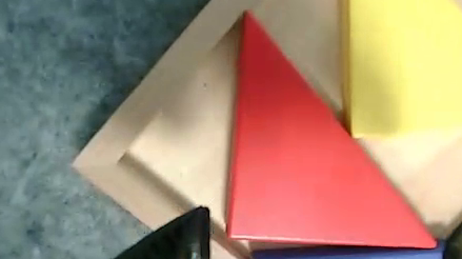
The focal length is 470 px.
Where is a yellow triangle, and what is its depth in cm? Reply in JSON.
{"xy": [424, 70], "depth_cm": 14.6}
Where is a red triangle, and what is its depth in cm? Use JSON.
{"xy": [305, 185], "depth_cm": 15.0}
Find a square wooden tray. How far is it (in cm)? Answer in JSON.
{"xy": [158, 158], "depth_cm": 15.1}
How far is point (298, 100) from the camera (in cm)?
14.5
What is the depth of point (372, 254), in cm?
15.7
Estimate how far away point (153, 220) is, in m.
0.152
